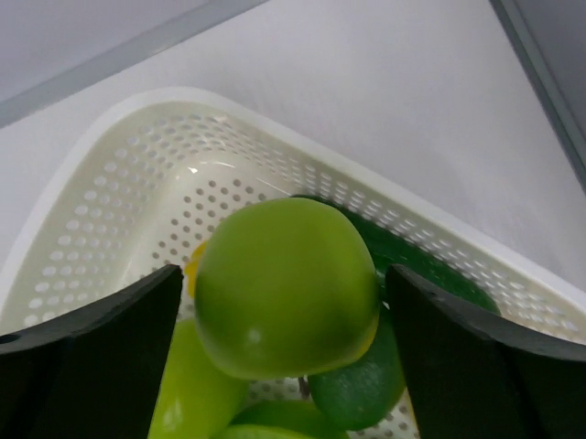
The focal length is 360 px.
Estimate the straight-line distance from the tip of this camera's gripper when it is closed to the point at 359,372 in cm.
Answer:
10.6

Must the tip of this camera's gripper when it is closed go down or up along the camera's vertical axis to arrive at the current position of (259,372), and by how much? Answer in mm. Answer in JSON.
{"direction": "down", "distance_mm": 33}

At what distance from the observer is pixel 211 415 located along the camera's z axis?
0.221 m

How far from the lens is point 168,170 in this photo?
11.12 inches

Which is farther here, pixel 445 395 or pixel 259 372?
pixel 259 372

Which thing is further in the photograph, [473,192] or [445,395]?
[473,192]

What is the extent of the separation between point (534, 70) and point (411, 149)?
0.405 ft

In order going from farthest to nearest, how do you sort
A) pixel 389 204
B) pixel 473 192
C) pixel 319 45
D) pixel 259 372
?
pixel 319 45, pixel 473 192, pixel 389 204, pixel 259 372

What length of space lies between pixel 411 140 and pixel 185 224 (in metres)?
0.194

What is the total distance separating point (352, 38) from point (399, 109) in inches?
2.87

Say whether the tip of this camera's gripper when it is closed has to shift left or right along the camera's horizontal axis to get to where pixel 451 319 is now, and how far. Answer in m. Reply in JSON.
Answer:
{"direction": "right", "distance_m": 0.044}

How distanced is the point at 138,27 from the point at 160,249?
19.8 centimetres

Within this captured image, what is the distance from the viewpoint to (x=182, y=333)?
23.2 cm

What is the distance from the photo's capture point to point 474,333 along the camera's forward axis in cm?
8.1

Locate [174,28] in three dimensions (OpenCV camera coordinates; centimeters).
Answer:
(-10.7, -17.4, 32.0)

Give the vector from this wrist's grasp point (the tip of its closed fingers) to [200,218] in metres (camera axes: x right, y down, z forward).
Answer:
(-0.071, -0.024, 0.144)

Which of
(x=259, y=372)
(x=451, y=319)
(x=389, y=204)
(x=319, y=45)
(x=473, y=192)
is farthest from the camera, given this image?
(x=319, y=45)

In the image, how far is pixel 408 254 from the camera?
0.240 meters

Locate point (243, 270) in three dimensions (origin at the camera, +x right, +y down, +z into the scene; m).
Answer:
(-0.018, 0.017, 0.130)

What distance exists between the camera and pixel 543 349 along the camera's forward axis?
67 millimetres

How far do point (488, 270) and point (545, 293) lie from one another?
0.030m

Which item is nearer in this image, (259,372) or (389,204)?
(259,372)

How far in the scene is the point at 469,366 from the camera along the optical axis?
0.267ft

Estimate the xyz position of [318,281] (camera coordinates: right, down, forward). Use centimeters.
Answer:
(0.9, 2.1, 12.6)

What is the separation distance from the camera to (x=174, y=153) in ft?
0.892

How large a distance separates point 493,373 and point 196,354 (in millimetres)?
189

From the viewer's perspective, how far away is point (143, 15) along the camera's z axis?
306mm
